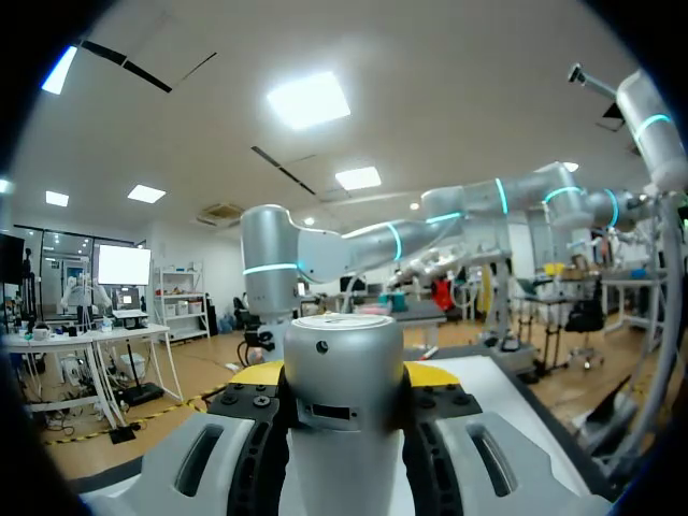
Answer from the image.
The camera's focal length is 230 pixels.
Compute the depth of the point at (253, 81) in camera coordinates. Approximately 127.2 cm.
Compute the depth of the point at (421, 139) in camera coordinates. Approximately 235.3 cm.
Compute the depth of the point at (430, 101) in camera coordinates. Approximately 168.6 cm.
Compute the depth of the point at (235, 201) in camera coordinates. Approximately 359.4 cm.
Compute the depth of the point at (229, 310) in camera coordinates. Approximately 505.4 cm.
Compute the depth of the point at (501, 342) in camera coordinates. Approximately 177.3 cm.
